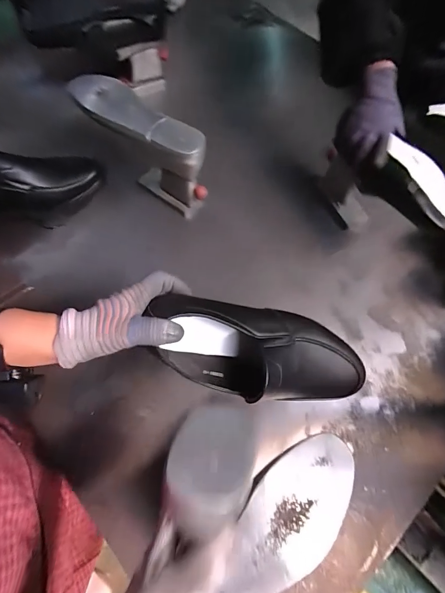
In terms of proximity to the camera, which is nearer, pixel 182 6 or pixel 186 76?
pixel 186 76

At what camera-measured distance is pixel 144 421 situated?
54.7 cm

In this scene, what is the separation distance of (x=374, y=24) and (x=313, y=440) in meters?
0.87

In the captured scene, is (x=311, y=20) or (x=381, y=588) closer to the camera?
(x=381, y=588)

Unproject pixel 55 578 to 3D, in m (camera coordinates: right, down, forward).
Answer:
(-0.194, 0.329, 0.398)

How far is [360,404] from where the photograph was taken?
584 mm

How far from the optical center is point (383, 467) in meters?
0.55

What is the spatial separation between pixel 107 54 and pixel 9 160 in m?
0.37

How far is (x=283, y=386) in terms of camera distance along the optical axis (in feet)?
1.35

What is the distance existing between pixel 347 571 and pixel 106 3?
1.12 meters

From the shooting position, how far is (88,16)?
0.77 meters

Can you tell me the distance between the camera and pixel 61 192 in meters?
0.68

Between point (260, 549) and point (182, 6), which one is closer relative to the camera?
point (260, 549)

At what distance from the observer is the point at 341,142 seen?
0.63 m

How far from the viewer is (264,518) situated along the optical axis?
1.146 feet

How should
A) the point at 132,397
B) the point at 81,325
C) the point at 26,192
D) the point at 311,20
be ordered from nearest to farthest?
the point at 81,325 < the point at 132,397 < the point at 26,192 < the point at 311,20

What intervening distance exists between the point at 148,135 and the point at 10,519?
548mm

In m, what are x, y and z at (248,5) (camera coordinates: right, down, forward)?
(0.080, -0.890, 1.047)

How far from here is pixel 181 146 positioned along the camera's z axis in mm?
580

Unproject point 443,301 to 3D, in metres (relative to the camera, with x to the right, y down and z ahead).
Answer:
(0.433, 0.011, 0.669)

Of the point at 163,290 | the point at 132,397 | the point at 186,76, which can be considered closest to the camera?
the point at 163,290

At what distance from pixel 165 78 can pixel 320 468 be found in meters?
0.96

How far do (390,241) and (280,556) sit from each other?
615mm
